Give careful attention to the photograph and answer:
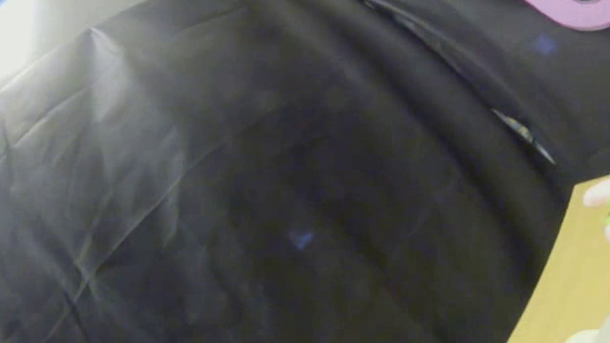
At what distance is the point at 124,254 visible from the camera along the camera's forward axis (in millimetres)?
482

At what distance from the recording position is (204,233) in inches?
20.18

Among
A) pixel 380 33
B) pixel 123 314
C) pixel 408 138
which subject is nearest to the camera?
pixel 123 314

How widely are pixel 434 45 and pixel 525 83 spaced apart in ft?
0.870

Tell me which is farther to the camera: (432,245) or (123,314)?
(432,245)

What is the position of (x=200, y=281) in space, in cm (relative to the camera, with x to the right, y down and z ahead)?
(-17.4, 18.6, 47.6)

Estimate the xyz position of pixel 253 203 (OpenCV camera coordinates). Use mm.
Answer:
(-87, 58, 545)

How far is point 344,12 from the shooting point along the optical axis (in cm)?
80.7

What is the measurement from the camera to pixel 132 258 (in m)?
0.480

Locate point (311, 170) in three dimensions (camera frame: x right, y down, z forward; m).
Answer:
(0.012, -0.002, 0.585)

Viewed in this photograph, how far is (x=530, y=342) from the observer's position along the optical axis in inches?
13.72

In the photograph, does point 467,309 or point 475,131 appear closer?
point 467,309

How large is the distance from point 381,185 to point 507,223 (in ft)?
1.031

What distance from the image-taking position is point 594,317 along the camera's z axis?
0.276 metres

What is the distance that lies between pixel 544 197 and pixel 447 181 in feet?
0.954

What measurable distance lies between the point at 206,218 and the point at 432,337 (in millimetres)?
469

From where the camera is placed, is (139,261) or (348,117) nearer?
(139,261)

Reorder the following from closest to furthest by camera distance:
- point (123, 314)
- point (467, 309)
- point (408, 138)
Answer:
1. point (123, 314)
2. point (467, 309)
3. point (408, 138)

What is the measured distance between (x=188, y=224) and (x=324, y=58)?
1.612ft

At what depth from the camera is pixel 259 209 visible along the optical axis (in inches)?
21.31

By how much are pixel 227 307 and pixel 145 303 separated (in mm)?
143

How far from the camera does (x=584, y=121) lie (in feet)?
1.927

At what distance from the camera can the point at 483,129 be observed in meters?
0.689
